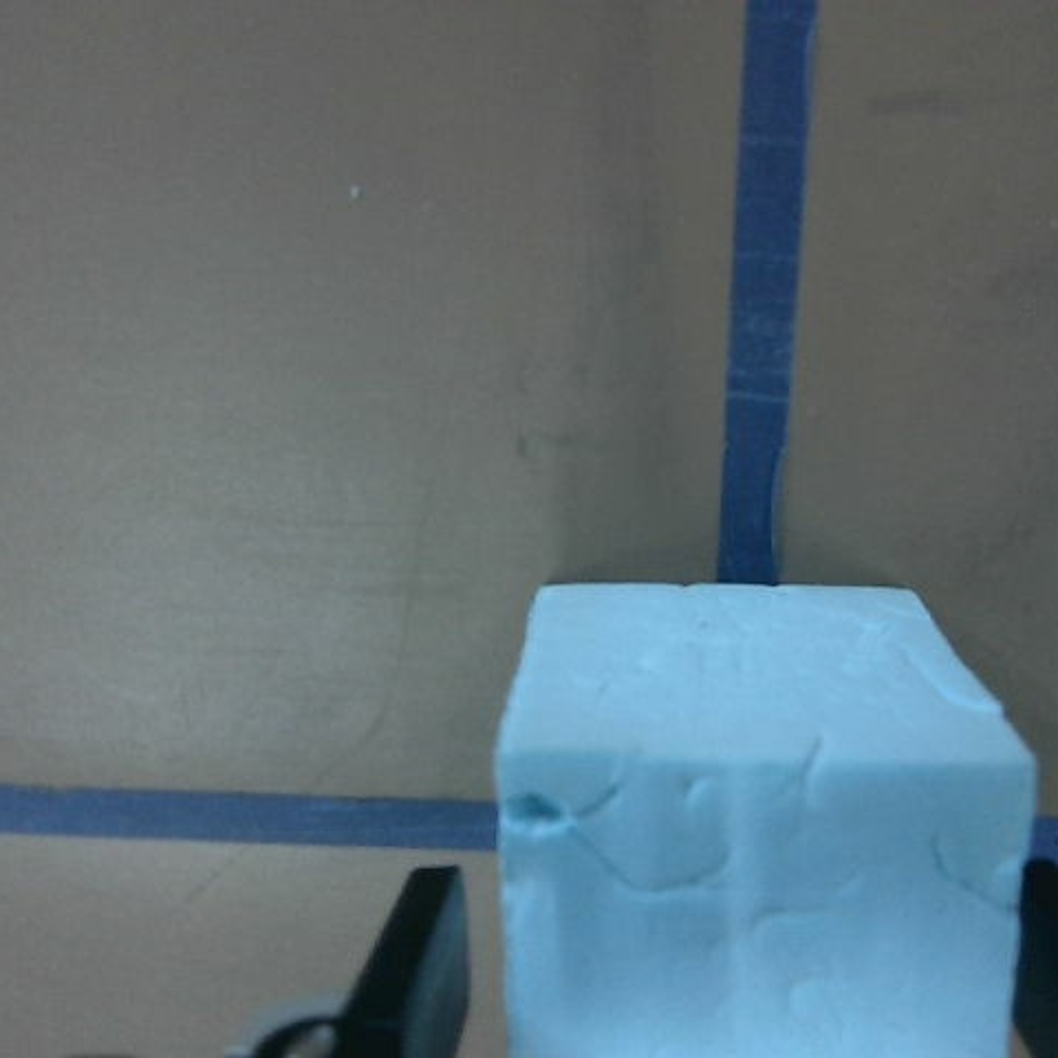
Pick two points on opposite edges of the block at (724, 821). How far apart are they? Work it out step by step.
Real size ≈ 5.8 cm
Edge pixels: (501, 821), (1030, 821)
Size in the image = 1030 - 501 = 529 px
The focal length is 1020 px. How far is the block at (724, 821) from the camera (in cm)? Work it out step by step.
Distance = focal length × real size / size in the image = 1020 × 5.8 / 529 = 11.2 cm
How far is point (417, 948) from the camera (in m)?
0.126
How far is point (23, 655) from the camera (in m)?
0.170
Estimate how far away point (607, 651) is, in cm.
13.5
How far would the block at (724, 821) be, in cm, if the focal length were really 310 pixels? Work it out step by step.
Distance = focal length × real size / size in the image = 310 × 5.8 / 529 = 3.4 cm
